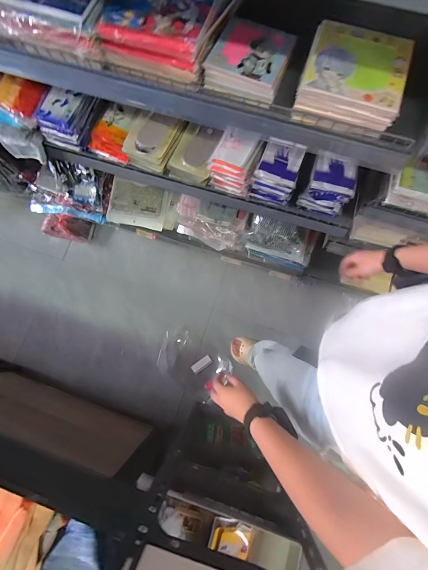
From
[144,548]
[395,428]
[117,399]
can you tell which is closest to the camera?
[395,428]

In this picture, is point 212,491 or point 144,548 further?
point 212,491

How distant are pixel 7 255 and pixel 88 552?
136.9cm

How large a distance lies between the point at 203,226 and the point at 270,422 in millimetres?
795

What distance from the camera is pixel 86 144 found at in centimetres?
80.3

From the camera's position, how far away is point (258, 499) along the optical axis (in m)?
0.624

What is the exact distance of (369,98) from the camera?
49.3cm

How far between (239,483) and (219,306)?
0.826m

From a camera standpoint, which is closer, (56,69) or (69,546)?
(69,546)

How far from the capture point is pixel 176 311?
4.554ft

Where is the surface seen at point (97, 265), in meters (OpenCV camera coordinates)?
(-0.576, -0.097, 1.423)

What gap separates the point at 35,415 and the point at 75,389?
1.166ft

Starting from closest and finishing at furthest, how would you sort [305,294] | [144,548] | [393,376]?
[393,376] < [144,548] < [305,294]

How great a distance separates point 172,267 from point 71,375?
0.658m

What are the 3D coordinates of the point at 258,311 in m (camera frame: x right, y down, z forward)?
(0.219, 0.127, 1.401)

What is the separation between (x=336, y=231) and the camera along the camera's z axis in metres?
0.800

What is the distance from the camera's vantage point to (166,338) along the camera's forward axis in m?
1.355

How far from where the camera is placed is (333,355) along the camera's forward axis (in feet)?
1.281

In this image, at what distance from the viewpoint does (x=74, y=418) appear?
0.989m

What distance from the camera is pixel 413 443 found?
199 millimetres

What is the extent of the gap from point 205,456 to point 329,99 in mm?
900

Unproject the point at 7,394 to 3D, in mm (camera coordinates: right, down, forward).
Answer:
(-681, 361, 948)

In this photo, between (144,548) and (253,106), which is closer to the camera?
(144,548)
